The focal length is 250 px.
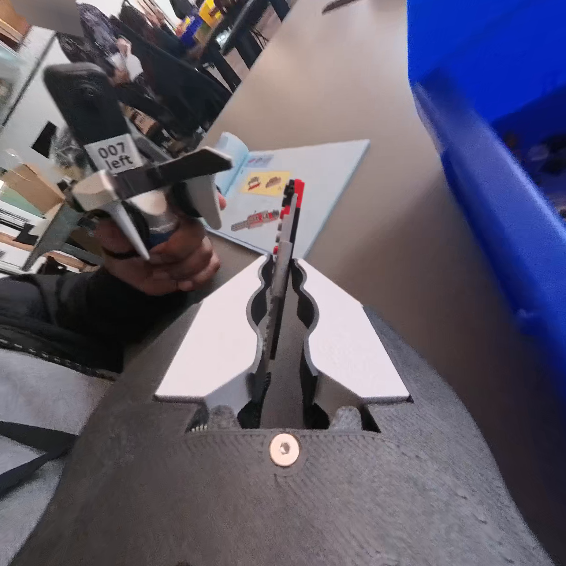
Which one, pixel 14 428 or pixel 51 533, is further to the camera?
pixel 14 428

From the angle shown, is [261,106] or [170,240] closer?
[170,240]

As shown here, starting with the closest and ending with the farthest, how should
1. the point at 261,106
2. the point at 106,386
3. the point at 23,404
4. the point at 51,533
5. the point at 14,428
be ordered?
1. the point at 51,533
2. the point at 14,428
3. the point at 23,404
4. the point at 106,386
5. the point at 261,106

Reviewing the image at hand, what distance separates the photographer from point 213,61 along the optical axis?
1381 mm

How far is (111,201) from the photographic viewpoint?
123 millimetres

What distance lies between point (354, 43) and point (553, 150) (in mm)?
275

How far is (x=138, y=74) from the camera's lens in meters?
2.052

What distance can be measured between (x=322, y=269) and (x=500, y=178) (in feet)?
0.380

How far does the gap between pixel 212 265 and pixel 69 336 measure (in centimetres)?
22.9

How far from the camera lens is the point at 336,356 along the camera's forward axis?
76 mm

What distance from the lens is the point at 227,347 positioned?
0.078 meters

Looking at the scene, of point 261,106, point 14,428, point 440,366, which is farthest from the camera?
point 261,106

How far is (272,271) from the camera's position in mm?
141

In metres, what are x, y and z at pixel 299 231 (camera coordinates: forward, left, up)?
(0.219, -0.014, 0.046)

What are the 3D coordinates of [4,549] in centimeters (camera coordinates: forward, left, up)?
(15.7, 17.3, -16.5)

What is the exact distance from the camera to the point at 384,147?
0.195 meters

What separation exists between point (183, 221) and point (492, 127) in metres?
0.235

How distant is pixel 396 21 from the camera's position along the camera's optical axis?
9.74 inches

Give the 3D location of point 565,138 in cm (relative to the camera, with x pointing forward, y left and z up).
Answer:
(11.5, -13.4, 6.9)

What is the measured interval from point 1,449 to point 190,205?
0.765ft

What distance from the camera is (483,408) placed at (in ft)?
0.344

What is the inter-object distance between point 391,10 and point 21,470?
1.749ft

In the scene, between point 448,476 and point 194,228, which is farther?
point 194,228
